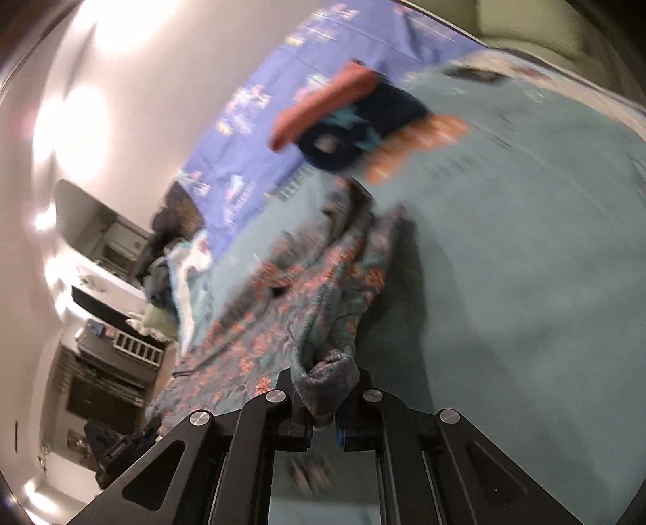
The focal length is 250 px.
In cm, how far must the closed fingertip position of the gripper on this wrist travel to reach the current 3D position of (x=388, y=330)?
6.0

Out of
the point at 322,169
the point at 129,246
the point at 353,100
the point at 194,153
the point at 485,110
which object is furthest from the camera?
the point at 129,246

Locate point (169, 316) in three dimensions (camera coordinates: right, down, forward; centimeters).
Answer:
(-87.9, 18.1, 120.9)

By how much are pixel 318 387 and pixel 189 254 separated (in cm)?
140.8

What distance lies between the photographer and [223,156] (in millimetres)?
1083

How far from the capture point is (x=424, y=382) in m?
0.134

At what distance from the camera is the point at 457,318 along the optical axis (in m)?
0.137

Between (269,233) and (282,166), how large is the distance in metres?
0.441

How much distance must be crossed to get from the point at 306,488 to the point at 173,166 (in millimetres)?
1752

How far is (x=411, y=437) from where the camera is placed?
59mm

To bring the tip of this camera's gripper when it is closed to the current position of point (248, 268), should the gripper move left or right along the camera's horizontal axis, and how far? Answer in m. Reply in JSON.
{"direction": "left", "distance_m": 0.143}

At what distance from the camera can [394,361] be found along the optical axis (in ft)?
0.510

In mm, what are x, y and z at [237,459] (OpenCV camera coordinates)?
(-23, 46, 51)

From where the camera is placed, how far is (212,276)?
88.8 cm

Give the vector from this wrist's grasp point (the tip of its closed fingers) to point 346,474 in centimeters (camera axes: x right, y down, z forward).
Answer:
(1.3, 9.1, 0.3)

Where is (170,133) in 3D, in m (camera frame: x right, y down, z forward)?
(-0.942, -0.926, 1.097)

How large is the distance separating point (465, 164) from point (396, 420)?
0.219 metres

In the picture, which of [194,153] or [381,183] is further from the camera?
[194,153]

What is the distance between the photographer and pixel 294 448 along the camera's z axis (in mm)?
71

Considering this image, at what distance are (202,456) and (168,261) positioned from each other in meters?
1.467

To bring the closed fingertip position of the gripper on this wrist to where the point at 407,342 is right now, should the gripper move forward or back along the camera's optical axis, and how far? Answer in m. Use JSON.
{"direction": "forward", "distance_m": 0.026}

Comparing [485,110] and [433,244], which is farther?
[485,110]

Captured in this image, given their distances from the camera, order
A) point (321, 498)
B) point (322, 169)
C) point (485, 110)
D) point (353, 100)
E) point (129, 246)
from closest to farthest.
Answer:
1. point (321, 498)
2. point (485, 110)
3. point (353, 100)
4. point (322, 169)
5. point (129, 246)

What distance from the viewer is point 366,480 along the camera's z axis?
121 mm

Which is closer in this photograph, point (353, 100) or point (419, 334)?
point (419, 334)

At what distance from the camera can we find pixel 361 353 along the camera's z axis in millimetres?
177
